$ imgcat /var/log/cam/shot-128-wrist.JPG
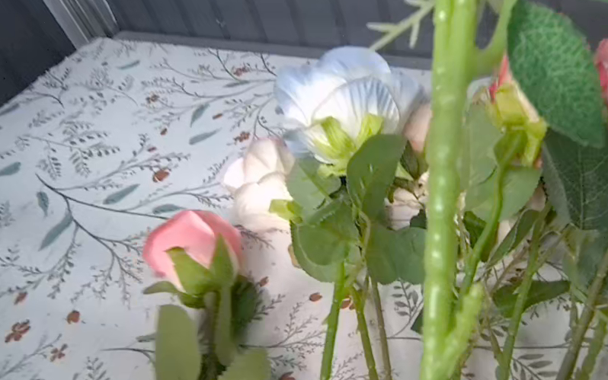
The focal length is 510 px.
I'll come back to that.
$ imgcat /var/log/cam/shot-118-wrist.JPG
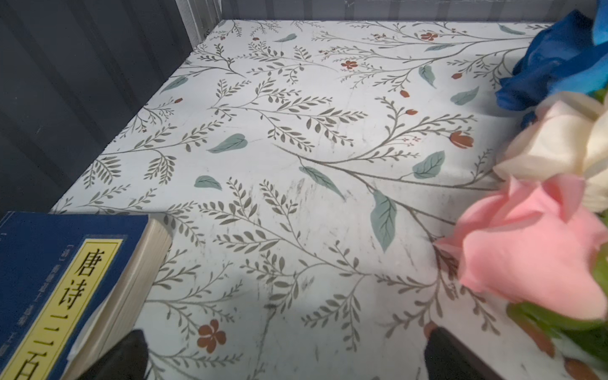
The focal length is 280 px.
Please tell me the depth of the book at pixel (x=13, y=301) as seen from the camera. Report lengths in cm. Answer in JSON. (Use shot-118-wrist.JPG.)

{"value_cm": 14.4}

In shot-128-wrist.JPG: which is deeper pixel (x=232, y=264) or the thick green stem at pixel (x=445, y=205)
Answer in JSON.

{"value": "pixel (x=232, y=264)"}

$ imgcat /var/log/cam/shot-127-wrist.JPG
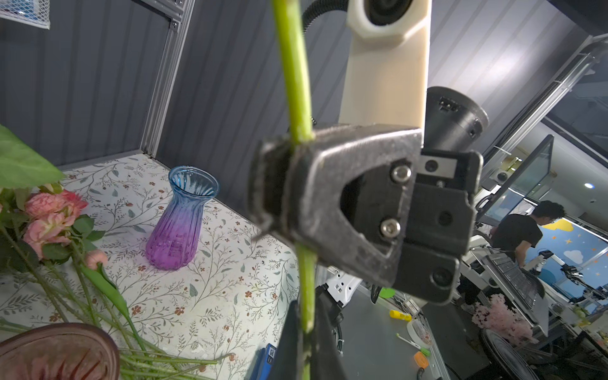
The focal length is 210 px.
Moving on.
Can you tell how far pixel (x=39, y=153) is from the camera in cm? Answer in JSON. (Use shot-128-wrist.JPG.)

{"value_cm": 57.3}

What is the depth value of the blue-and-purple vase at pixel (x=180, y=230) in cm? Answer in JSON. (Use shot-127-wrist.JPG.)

{"value_cm": 46.0}

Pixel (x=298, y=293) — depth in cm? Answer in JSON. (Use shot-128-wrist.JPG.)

{"value_cm": 34.2}

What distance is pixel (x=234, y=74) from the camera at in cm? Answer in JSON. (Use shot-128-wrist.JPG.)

{"value_cm": 57.1}

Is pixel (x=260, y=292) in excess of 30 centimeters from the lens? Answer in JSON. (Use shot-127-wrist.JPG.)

{"value": true}

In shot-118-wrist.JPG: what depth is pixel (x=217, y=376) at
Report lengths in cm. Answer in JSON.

{"value_cm": 13.3}

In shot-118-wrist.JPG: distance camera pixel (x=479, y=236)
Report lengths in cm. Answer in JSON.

{"value_cm": 12.5}

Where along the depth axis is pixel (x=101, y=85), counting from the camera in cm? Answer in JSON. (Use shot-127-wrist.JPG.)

{"value_cm": 56.8}

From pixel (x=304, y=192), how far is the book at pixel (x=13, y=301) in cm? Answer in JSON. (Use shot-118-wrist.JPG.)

{"value_cm": 17.4}

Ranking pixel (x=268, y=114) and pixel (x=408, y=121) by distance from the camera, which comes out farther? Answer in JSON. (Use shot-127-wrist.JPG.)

{"value": "pixel (x=268, y=114)"}

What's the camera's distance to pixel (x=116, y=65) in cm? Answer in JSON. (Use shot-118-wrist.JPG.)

{"value_cm": 30.0}

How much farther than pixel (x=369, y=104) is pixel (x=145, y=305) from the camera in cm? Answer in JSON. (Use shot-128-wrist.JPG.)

{"value_cm": 8.2}

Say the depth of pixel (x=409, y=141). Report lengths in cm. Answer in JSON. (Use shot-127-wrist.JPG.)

{"value_cm": 8.8}

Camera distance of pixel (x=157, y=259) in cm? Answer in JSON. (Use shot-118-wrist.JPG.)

{"value_cm": 16.3}

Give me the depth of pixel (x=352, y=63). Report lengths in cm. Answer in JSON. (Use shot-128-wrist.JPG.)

{"value_cm": 30.1}

